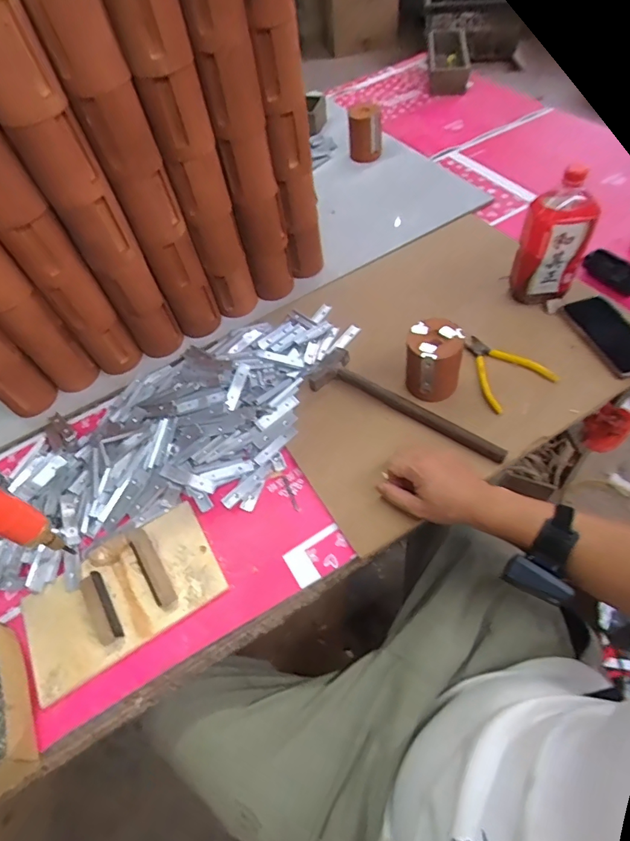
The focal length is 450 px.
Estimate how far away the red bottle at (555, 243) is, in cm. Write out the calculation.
Edge pixels: (581, 166), (524, 304)
Actual size across the view ≈ 23.5 cm
Size in pixels = √((581 − 524)² + (304 − 166)²) = 149 px
Depth = focal length × actual size ÷ size in pixels = 450 × 23.5 ÷ 149 = 71.0 cm
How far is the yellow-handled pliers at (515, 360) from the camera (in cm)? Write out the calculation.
Edge pixels: (465, 345), (502, 410)
Actual size across the view ≈ 11.8 cm
Size in pixels = √((502 − 465)² + (410 − 345)²) = 75 px
Depth = focal length × actual size ÷ size in pixels = 450 × 11.8 ÷ 75 = 70.8 cm
